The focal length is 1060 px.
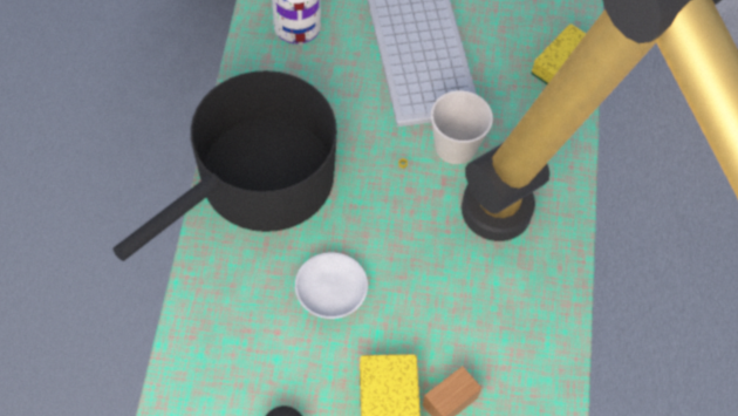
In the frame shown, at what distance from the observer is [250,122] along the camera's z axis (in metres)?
1.59

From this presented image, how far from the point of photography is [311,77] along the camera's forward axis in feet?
5.38

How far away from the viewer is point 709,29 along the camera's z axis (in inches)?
36.91

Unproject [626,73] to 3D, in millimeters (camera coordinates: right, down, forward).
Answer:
(264, -138, 1087)

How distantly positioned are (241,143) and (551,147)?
1.666ft

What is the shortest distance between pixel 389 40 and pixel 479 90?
0.531ft

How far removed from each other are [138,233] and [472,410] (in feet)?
1.61

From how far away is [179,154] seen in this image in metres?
2.57

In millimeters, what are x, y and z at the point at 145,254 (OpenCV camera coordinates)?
(-512, 108, 2439)

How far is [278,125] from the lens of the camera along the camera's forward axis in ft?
5.22

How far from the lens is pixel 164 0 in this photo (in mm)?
2799

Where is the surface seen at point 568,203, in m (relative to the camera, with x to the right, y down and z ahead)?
(0.293, -0.007, 1.550)

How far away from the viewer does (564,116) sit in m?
1.19

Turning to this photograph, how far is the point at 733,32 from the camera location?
2.73m

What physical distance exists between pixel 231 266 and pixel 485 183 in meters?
0.37

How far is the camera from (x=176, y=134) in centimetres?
260.1
